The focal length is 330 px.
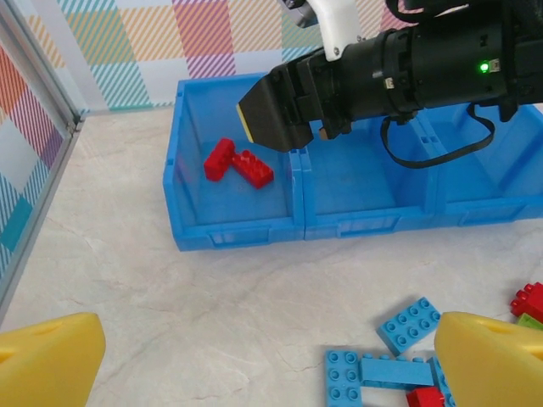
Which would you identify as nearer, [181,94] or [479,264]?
[479,264]

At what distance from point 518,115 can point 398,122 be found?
11.41 inches

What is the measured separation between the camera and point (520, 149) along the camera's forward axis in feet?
1.40

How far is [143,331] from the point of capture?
0.37m

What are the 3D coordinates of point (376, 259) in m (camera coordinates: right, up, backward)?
(0.137, -0.068, -0.415)

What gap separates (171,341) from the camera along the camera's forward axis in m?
0.36

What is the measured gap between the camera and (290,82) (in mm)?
239

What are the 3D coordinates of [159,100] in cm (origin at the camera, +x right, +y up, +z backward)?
(-21.3, 20.6, -65.6)

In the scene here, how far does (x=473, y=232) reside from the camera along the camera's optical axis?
43.2cm

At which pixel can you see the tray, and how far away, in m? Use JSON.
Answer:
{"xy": [509, 208], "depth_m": 0.394}

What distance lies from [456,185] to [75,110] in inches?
27.37

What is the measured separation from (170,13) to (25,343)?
58.9 centimetres

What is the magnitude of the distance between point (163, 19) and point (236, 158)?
0.887 ft

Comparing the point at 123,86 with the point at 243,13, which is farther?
the point at 123,86

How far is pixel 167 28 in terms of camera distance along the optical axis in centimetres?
55.6

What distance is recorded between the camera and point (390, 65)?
21.4cm

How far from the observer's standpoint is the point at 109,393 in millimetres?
333
